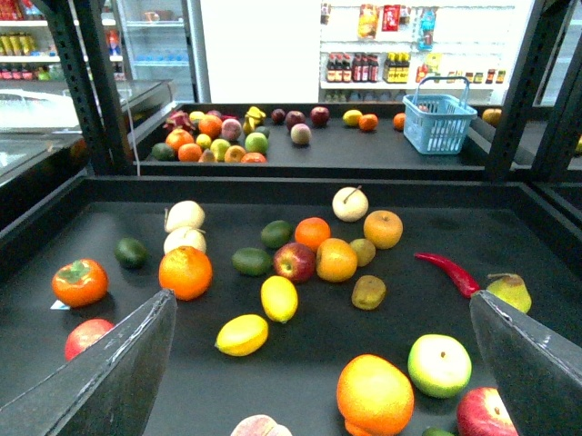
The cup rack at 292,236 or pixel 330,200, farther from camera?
This image doesn't seem to have a cup rack in it.
Looking at this photo, would you say pixel 308,154 is nearer to the camera than pixel 356,252?
No.
Nearer to camera: pixel 52,228, or pixel 306,153?
Pixel 52,228.
